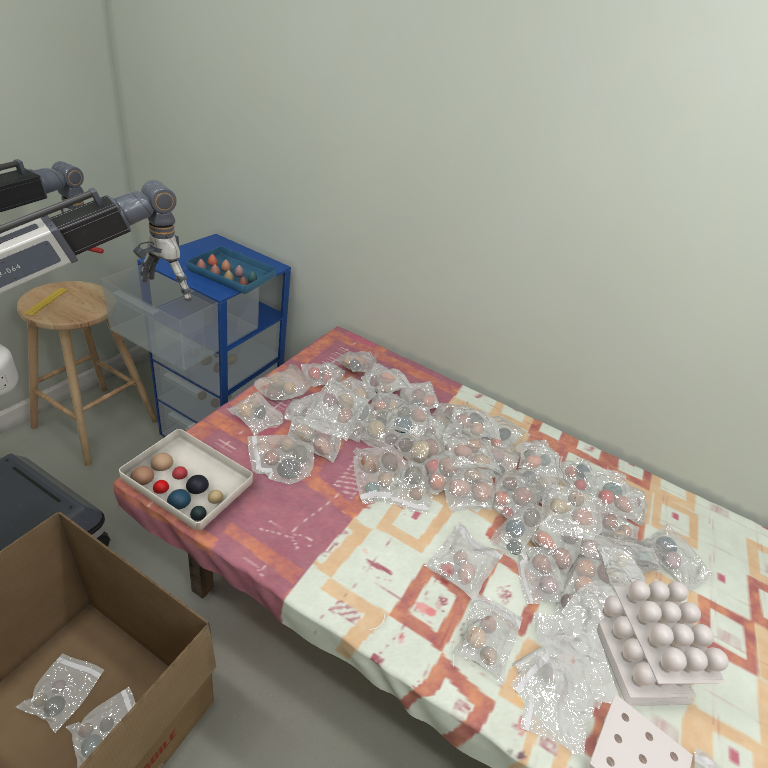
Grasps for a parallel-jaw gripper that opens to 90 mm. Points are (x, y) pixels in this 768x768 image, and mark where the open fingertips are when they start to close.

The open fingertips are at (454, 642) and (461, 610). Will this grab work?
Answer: No

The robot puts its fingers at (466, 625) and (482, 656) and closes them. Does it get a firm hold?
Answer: Yes

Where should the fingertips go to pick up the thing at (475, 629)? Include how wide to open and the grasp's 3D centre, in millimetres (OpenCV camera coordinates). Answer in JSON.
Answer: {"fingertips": [[462, 630], [486, 651]], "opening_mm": 61, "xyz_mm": [191, 542, 1041]}

